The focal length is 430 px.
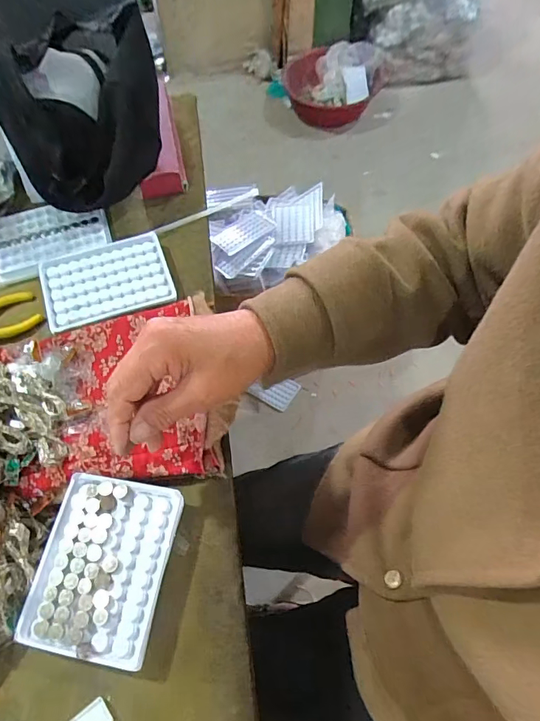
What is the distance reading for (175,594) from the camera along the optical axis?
30.3 centimetres

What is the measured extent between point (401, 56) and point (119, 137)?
1.590 metres

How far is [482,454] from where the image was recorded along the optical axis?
0.792 feet

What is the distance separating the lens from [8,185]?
1.638 feet

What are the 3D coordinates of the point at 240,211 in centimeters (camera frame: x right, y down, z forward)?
(-7.4, -33.3, 108.0)

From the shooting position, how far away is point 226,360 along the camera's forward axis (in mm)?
279

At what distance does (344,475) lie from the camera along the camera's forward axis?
47.4 cm

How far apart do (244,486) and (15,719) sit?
0.341 m

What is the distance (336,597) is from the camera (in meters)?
0.490

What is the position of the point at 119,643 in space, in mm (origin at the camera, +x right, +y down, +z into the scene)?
(-106, 199, 270)

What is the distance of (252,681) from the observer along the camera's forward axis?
27.7 centimetres

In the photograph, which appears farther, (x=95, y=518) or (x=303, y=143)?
(x=303, y=143)

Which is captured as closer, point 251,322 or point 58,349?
point 251,322

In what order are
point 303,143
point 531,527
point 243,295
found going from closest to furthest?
1. point 531,527
2. point 243,295
3. point 303,143

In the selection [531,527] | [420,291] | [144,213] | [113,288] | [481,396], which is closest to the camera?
[531,527]

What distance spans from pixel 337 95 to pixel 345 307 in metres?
1.720

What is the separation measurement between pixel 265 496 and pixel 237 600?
0.809ft

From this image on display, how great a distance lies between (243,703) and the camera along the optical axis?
26.9 centimetres

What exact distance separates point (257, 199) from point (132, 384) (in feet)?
2.989

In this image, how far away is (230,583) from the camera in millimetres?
311

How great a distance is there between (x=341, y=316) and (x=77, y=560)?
0.862 feet

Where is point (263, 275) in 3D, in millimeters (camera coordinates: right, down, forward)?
(-19, -174, 985)

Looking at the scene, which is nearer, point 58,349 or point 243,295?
point 58,349
